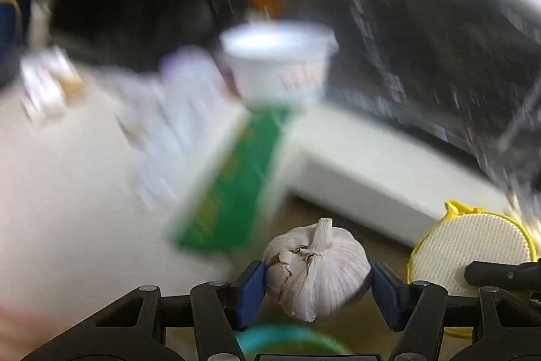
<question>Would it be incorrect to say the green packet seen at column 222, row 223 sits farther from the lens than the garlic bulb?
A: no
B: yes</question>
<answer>A</answer>
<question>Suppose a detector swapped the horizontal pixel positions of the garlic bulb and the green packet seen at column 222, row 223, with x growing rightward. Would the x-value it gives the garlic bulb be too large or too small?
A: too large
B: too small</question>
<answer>B</answer>
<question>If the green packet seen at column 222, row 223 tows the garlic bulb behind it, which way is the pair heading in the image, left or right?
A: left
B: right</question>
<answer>A</answer>
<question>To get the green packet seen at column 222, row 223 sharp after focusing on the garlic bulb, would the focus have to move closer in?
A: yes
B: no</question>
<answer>B</answer>
